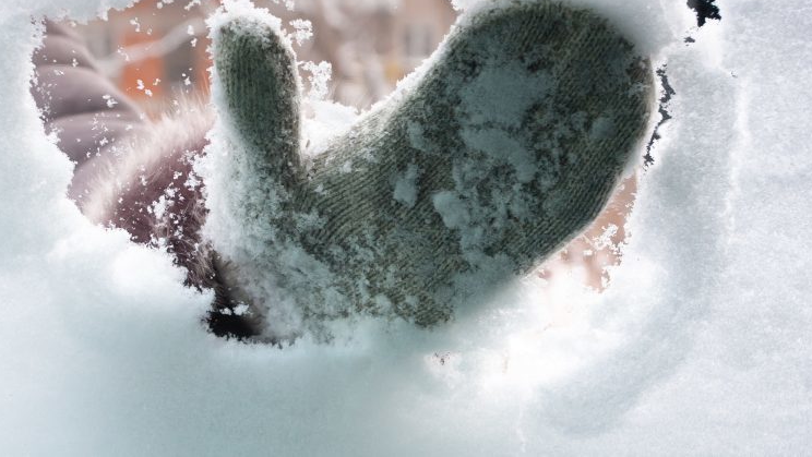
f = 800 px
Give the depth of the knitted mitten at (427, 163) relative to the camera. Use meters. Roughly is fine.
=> 0.35m
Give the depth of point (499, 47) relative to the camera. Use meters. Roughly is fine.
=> 0.32m
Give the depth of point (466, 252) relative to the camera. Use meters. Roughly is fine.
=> 0.36m
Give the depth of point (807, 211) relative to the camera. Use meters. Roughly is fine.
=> 0.39m
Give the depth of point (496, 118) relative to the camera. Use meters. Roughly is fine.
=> 0.33m
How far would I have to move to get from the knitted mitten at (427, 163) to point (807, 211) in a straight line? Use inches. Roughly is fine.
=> 8in
